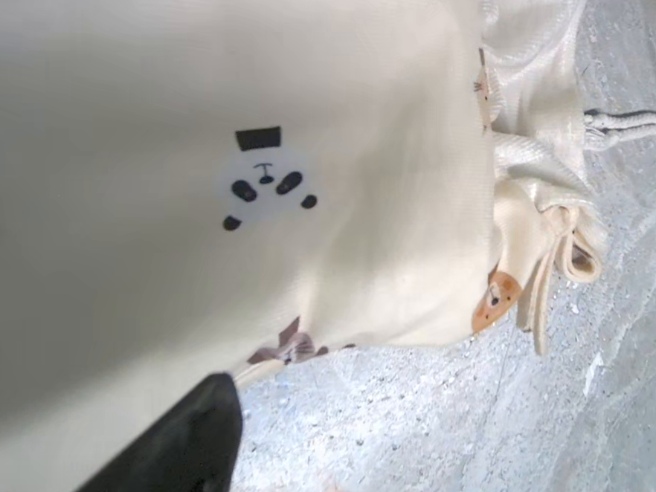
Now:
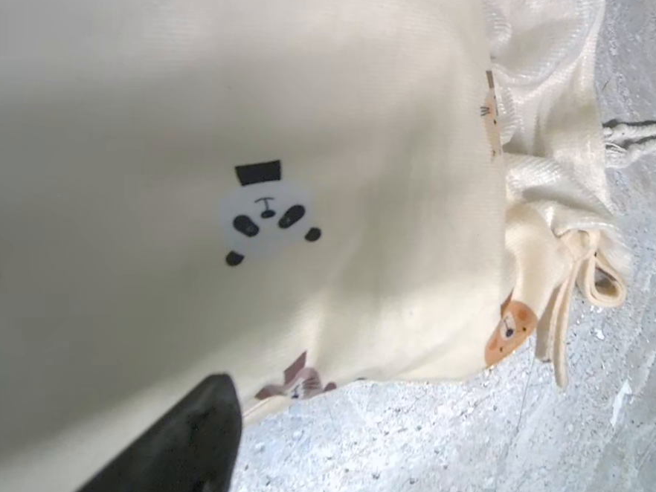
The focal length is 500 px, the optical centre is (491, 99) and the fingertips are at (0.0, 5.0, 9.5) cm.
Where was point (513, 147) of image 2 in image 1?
[498, 126]
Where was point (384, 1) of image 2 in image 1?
out of view
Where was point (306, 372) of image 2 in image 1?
[299, 337]
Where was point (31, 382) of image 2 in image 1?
[32, 339]
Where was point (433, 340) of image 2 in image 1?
[424, 307]
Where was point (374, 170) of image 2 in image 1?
[371, 141]
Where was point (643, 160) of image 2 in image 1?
[620, 145]
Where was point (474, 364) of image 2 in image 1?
[461, 330]
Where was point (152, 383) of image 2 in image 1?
[151, 344]
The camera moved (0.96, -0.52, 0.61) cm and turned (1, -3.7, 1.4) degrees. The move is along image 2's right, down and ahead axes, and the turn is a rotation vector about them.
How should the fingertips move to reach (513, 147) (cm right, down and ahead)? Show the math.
Same point in image 1: (498, 126)
Lens distortion: small
With the camera's turn undone = (498, 126) rotated by (-1, 3.7, -1.4) degrees = (531, 134)
Shift in x = 531 - 513 = 18 px
Pixels from centre = 531 - 491 = 40 px
Depth = (focal length * move right - pixels from centre * move ahead) / shift = (500 * 0.96 - 40 * 0.61) / 18 = (480 - 24.4) / 18 = 455.6 / 18 = 25.3 cm
Right of the camera ~ 1.2 cm
Down from the camera ~ 2.3 cm
From the fingertips = (right, down, depth) - fingertips = (1.2, 2.3, 25.3) - (0.0, 5.0, 9.5) = (1.2, -2.7, 15.8) cm
Between the fingers? no
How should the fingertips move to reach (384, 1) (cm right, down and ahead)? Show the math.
Same point in image 1: out of view, so can't triangulate
Depth ~ 16.5 cm
Right of the camera ~ -3.5 cm
Down from the camera ~ -3.0 cm
From the fingertips = (right, down, depth) - fingertips = (-3.5, -3.0, 16.5) - (0.0, 5.0, 9.5) = (-3.5, -8.0, 7.0) cm
Between the fingers? no
